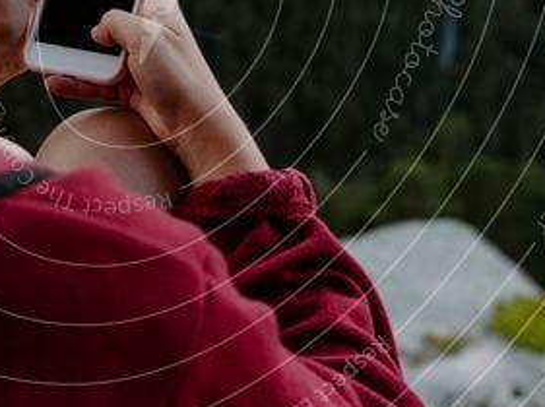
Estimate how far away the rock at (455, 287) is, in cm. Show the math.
Edge pixels: (397, 344), (528, 275)
Physical span ≈ 21.8 cm
Span in pixels = √((528 - 397)² + (344 - 275)²) = 148 px
Focal length ≈ 1550 px
Depth = focal length · physical span / span in pixels = 1550 · 21.8 / 148 = 228.3 cm
